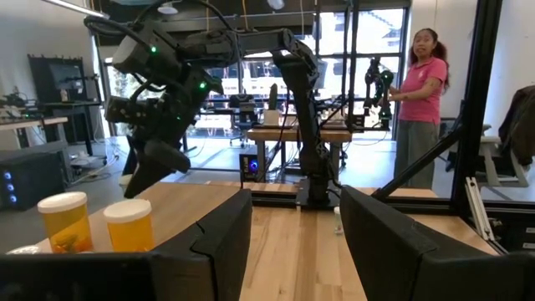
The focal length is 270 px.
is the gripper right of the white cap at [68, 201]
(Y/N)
Y
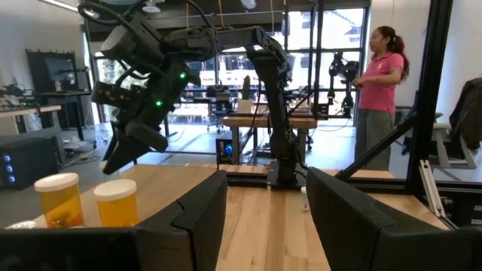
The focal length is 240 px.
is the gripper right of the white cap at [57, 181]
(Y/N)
Y
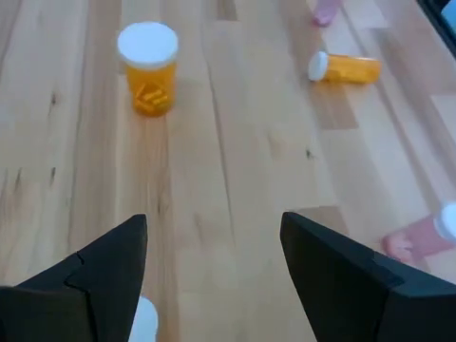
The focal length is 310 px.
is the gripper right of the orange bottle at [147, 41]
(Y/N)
Y
